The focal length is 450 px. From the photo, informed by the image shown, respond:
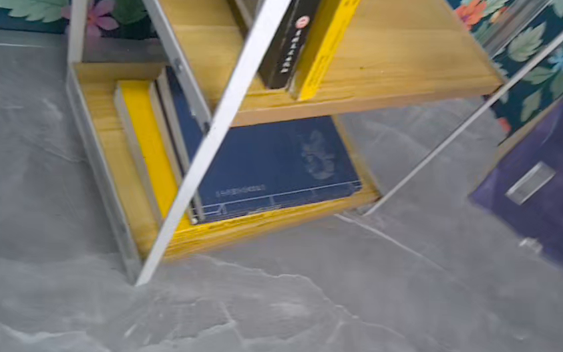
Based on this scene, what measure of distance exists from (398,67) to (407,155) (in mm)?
337

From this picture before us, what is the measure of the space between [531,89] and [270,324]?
2.292 feet

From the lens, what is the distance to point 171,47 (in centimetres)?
23.3

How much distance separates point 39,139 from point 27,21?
5.91 inches

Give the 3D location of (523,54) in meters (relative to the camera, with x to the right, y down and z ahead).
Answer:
(0.437, -0.205, 0.855)

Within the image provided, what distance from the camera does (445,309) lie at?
51.7 cm

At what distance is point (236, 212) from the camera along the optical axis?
0.37m

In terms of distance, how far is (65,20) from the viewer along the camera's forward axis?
48.2 cm

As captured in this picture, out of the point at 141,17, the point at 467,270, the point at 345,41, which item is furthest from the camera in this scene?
the point at 467,270

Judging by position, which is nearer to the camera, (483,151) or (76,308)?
(76,308)

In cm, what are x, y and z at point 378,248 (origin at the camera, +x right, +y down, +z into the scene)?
(10.8, 8.0, 51.7)

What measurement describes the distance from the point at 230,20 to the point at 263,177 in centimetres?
16.2

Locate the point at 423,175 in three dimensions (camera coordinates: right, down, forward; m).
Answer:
(0.195, 0.001, 0.640)

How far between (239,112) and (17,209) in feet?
0.78

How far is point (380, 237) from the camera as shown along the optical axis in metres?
0.53

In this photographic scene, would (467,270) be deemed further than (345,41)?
Yes

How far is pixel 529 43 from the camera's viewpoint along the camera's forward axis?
0.85 m

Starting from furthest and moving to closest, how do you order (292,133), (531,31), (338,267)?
(531,31) > (338,267) > (292,133)

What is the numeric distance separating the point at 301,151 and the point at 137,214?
0.544 feet

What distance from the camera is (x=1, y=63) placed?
1.366ft

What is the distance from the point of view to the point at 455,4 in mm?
765

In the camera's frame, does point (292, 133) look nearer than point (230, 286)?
No

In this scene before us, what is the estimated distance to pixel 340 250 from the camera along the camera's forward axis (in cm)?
49.0
